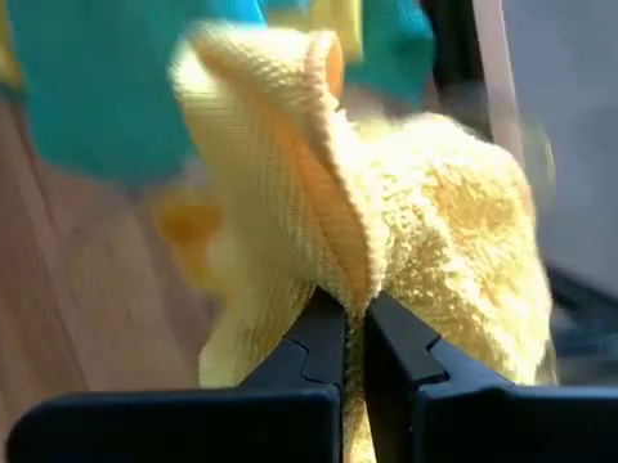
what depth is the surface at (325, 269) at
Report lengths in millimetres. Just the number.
92
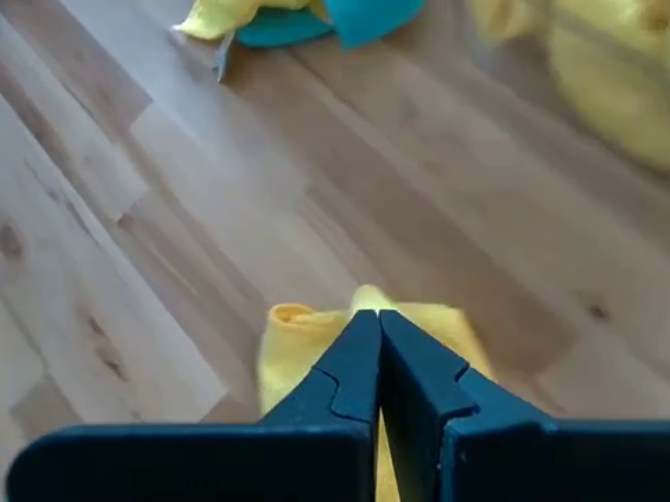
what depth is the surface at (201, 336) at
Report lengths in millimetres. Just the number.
285
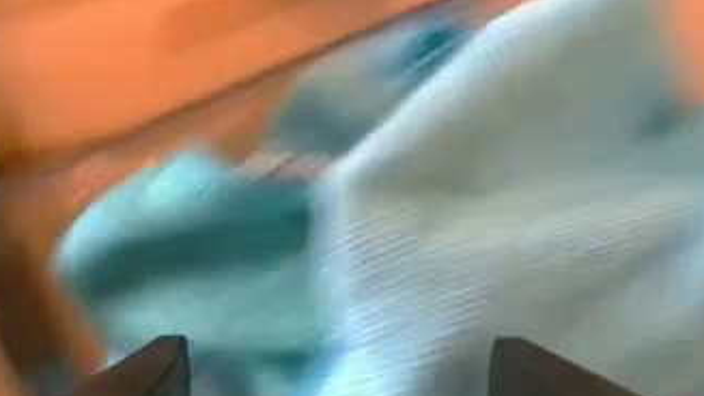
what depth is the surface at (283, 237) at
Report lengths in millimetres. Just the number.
202
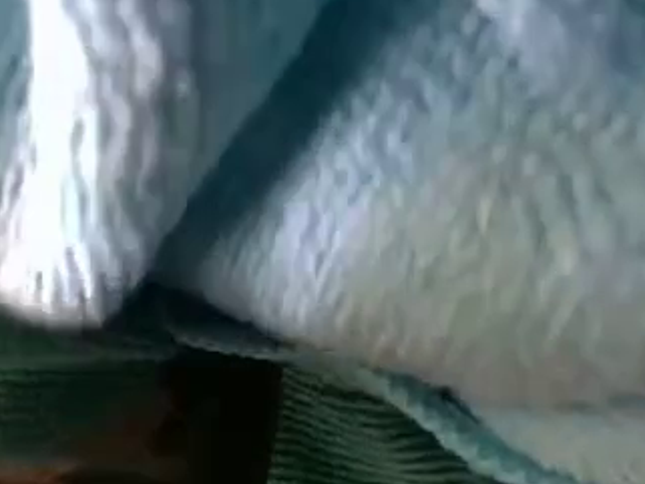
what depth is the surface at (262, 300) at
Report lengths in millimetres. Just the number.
61
